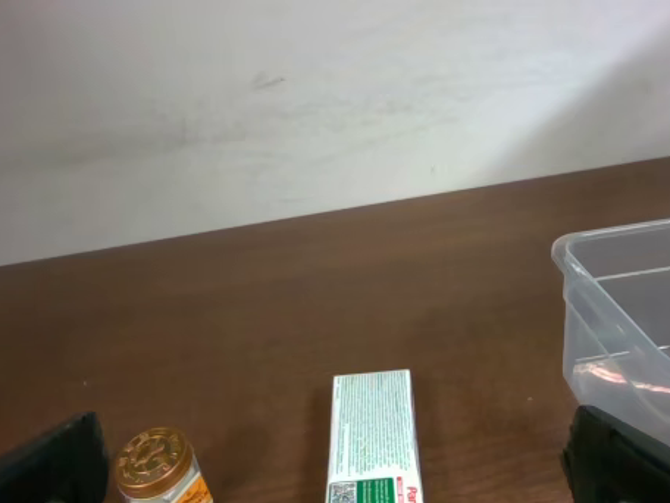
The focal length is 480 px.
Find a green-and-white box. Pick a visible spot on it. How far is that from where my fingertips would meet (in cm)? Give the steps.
Where the fingertips would meet: at (336, 435), depth ≈ 9.5 cm
Green-and-white box: at (373, 484), depth ≈ 24.3 cm
Ahead = object depth - fingertip depth = 24.3 - 9.5 = 14.8 cm
Right of the fingertips ≈ 1.8 cm
Down from the fingertips ≈ 7.8 cm
Distance = sqrt(ahead^2 + right^2 + down^2) = sqrt(14.8^2 + 1.8^2 + 7.8^2) = 16.8 cm
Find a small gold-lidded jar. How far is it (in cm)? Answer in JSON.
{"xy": [160, 483], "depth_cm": 23.8}
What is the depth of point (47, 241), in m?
0.631
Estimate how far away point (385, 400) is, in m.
0.294
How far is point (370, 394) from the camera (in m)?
0.301
